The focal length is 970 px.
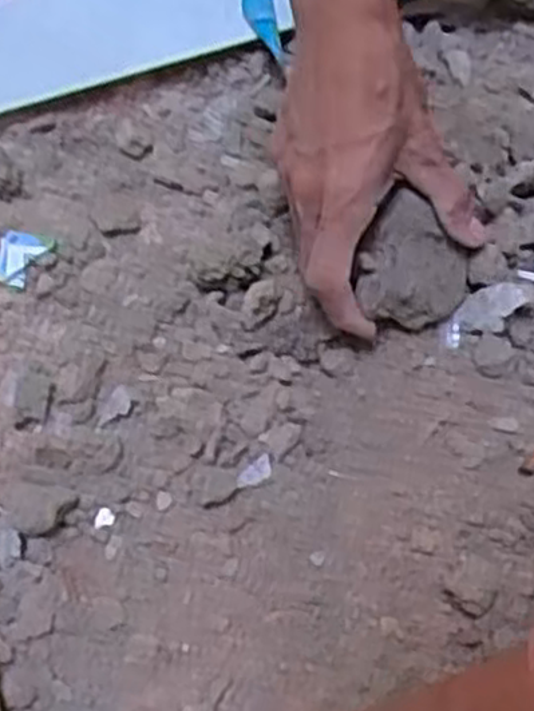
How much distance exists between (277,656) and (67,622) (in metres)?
0.117

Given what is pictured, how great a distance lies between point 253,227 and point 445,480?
0.194m

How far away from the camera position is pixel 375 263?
1.782 ft

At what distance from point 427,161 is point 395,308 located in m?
0.083

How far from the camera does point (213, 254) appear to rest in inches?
22.88

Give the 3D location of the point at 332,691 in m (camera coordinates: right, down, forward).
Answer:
(0.034, 0.178, 0.500)

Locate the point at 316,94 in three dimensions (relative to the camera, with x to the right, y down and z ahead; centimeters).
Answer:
(2.7, -13.6, 52.1)

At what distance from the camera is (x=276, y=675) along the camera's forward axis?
0.505m

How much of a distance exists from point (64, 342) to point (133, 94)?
0.173 meters

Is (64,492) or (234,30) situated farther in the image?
(234,30)

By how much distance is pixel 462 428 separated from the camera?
0.556m

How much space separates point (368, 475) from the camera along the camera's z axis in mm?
551

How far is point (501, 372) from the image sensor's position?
1.858ft

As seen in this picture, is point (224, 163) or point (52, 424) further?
point (224, 163)

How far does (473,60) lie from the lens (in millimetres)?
661

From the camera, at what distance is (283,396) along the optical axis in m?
0.569

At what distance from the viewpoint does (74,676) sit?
518 mm

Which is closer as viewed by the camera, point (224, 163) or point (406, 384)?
point (406, 384)

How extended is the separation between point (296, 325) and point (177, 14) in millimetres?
225

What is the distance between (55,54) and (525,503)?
405mm

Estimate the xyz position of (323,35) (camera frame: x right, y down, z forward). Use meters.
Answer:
(0.030, -0.164, 0.514)
